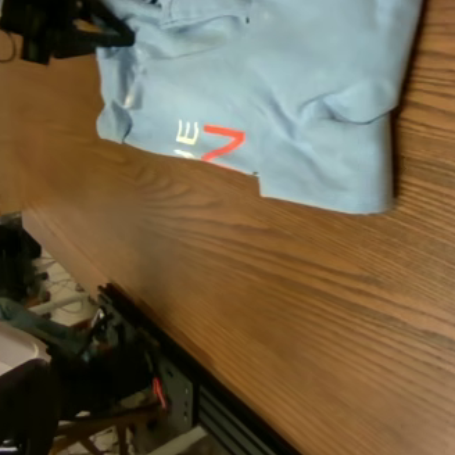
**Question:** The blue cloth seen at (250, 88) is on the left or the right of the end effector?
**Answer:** Left.

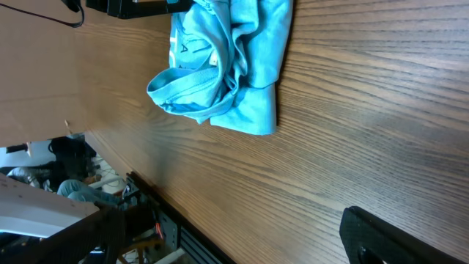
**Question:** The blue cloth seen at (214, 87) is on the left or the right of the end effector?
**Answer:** Left.

